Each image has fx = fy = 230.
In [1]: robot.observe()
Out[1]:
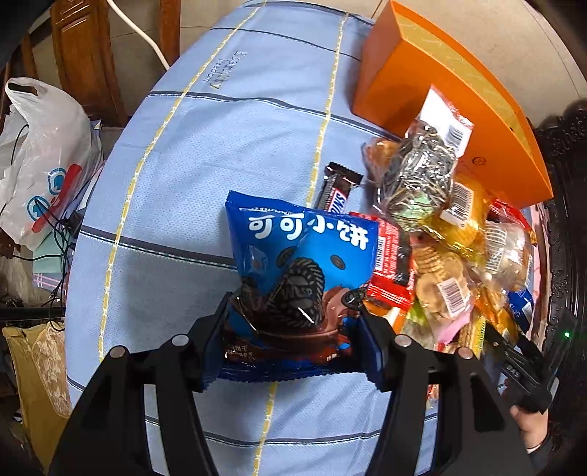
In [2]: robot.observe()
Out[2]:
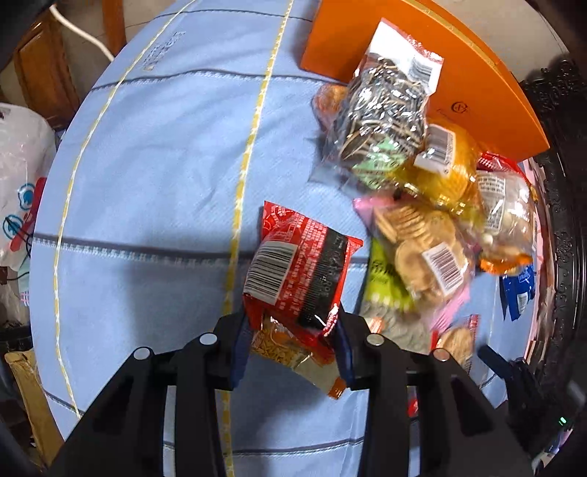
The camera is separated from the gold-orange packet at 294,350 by 0.10 metres.
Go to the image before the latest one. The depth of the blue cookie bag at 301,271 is 0.08 metres.
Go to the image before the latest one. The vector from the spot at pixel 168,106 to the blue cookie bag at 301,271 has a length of 0.23 metres.
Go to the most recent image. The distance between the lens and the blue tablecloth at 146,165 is 0.14 metres.
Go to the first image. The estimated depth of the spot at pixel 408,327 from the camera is 0.18 metres.
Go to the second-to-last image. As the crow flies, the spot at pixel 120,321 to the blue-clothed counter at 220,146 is 0.18 metres.
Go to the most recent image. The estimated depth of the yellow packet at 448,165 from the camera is 0.11 metres.
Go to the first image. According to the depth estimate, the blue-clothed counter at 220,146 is 0.19 metres from the camera.
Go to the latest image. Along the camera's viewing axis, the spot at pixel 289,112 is 0.17 metres out.
